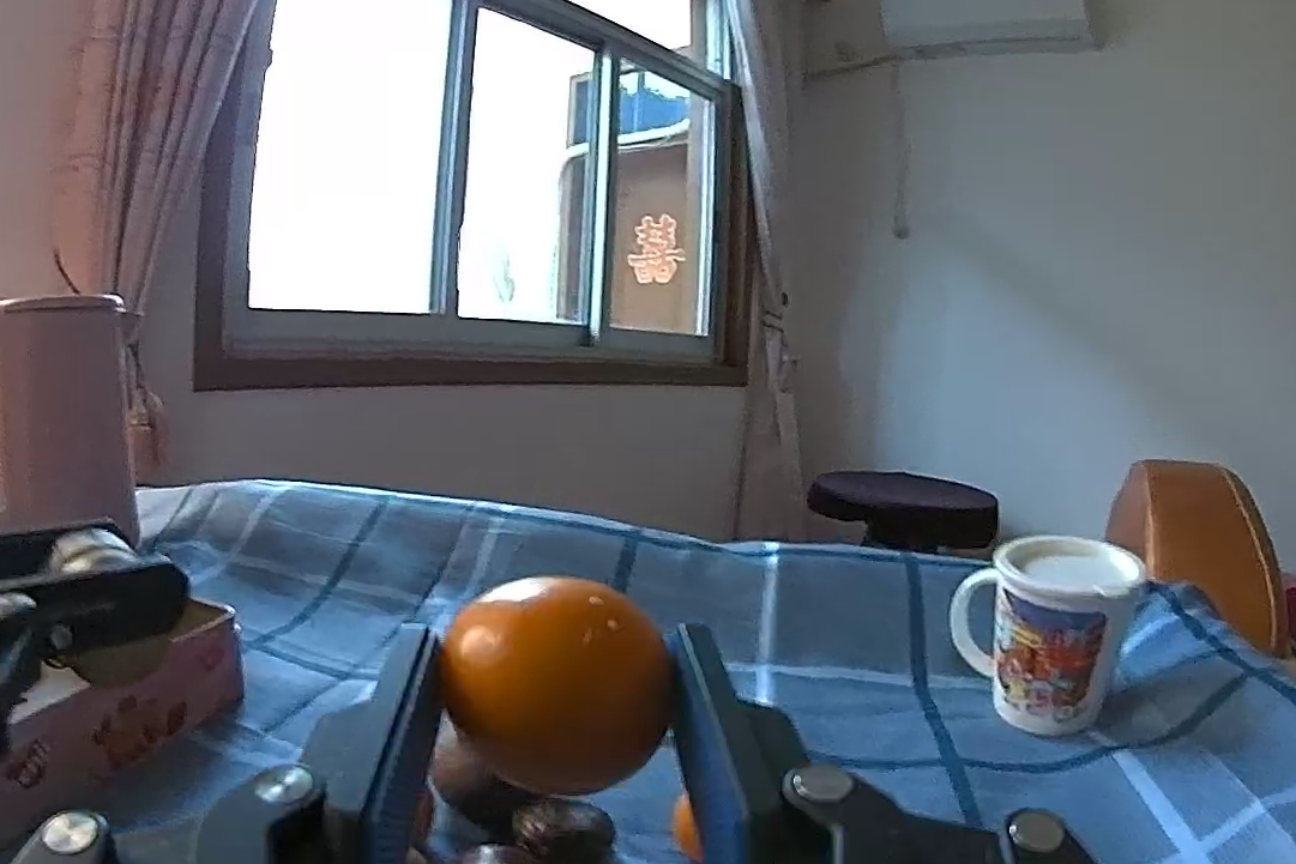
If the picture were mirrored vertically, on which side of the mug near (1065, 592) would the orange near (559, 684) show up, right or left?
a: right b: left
b
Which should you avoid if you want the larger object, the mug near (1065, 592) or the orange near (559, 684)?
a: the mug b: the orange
b
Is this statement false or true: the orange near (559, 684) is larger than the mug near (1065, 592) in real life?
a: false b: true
a
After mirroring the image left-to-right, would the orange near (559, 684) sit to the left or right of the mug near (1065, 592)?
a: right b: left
a
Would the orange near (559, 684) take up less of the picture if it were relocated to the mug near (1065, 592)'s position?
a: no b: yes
b
